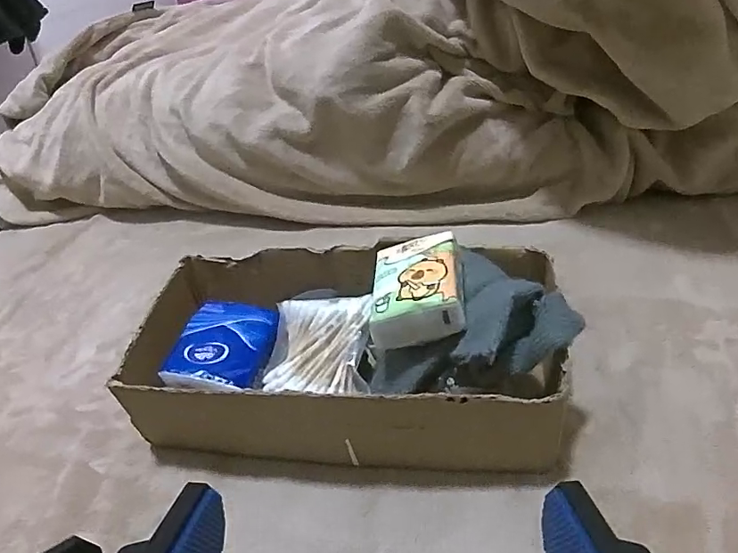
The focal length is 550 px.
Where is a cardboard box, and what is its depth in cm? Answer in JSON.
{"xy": [343, 429], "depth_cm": 28.1}
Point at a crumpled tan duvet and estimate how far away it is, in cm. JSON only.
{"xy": [481, 73], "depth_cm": 45.5}
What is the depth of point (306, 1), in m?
0.623
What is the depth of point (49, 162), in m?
0.641
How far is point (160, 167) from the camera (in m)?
0.569
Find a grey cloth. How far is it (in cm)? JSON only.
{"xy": [512, 318], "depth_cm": 25.8}
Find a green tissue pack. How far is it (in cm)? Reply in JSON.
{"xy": [419, 291], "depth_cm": 26.9}
